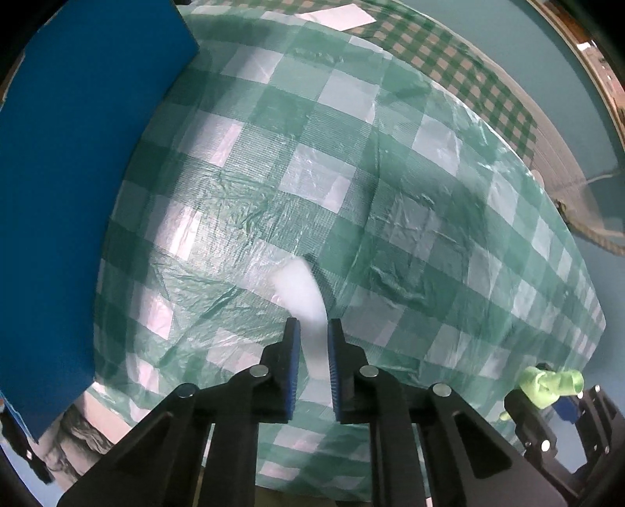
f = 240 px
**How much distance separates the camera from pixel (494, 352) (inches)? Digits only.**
5.9

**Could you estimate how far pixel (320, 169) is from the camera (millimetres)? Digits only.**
124

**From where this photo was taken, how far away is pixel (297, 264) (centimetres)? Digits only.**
13.1

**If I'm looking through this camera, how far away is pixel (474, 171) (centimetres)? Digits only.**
12.6

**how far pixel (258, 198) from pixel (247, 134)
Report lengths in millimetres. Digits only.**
39

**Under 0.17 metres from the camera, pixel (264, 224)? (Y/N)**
Y

